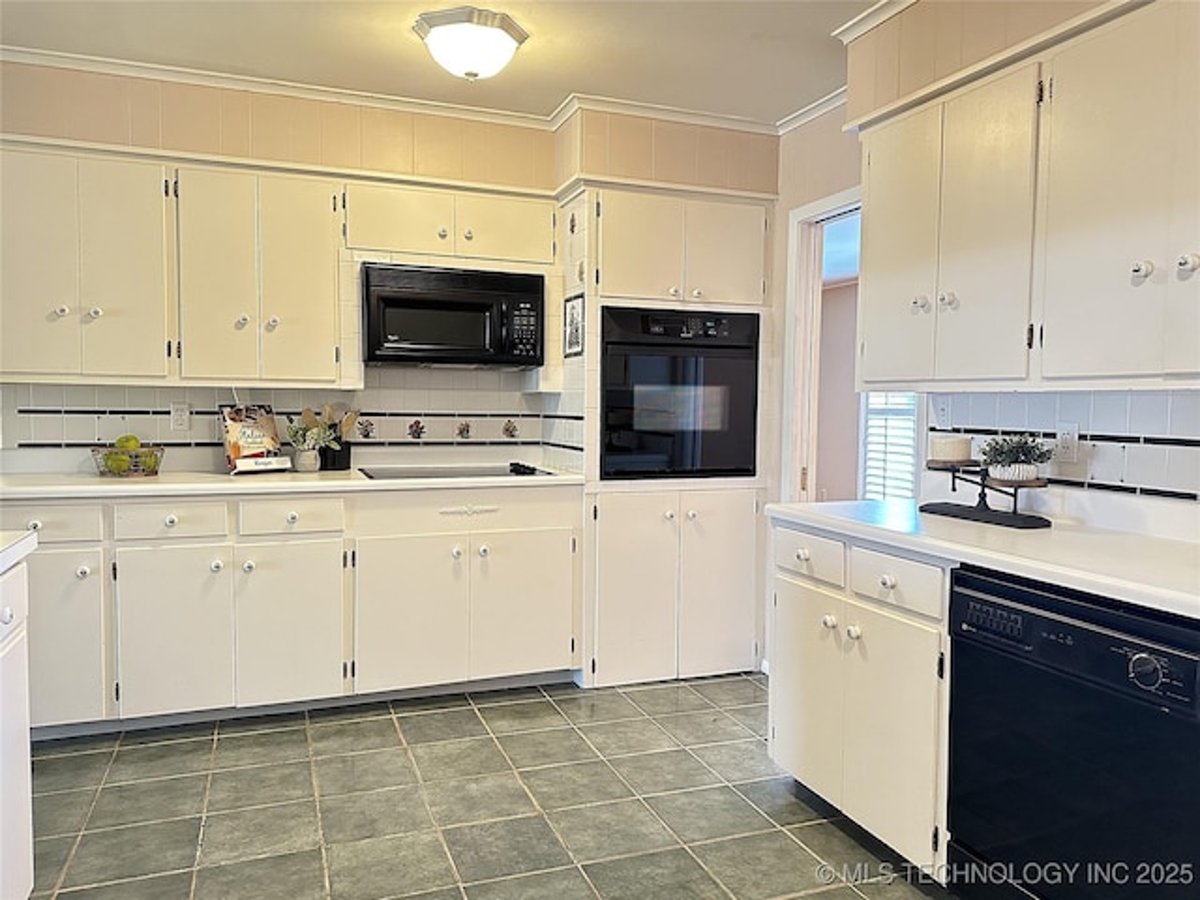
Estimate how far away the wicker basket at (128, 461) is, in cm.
329.7
